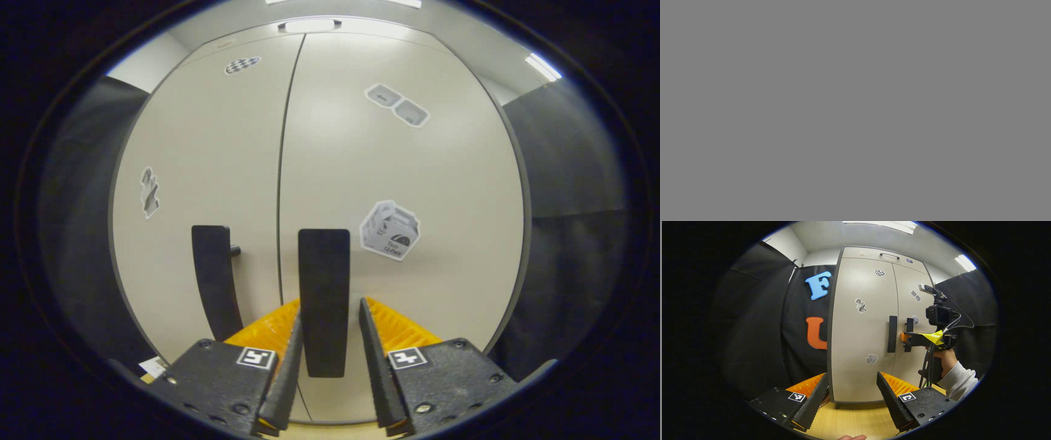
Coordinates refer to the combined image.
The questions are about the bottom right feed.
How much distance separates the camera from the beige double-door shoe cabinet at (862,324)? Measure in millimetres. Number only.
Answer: 334
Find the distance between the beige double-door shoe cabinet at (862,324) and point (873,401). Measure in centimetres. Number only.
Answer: 42.8
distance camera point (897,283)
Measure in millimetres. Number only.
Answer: 337
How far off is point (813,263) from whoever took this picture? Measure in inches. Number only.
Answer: 29.5
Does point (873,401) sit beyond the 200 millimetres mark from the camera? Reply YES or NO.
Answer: YES
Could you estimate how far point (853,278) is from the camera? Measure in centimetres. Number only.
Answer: 32.5
